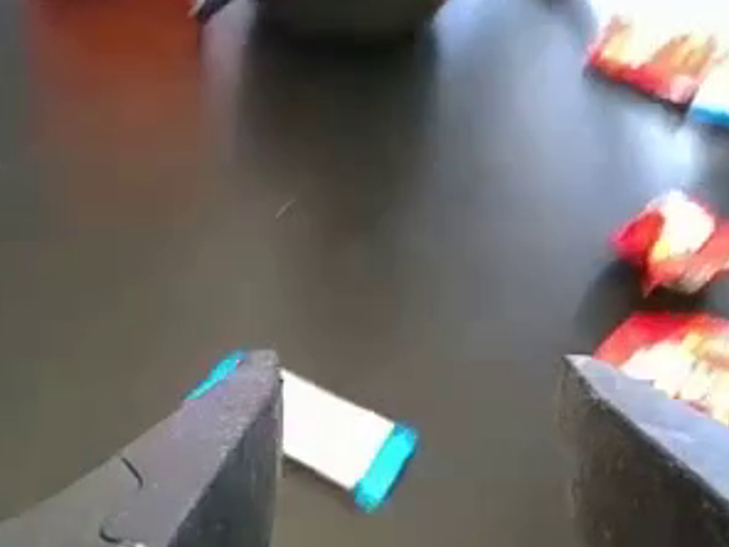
What's the depth to pixel <240, 319>? Roughly is fine.
~38 centimeters.
I'm trying to figure out if pixel <584, 67> or pixel <612, 486> is closer to the camera. Which?
Pixel <612, 486>.
How far does the camera sit from pixel <3, 173>? Roughly is fine.
~43 centimeters.
Checking: how far is pixel <75, 284> from my camera right now? Roughly is fine.
~39 centimeters.
Camera distance of pixel <727, 43>? Roughly is fine.
~52 centimeters.
what is distance of pixel <75, 50> to the camera
Roughly is fine.
~51 centimeters.
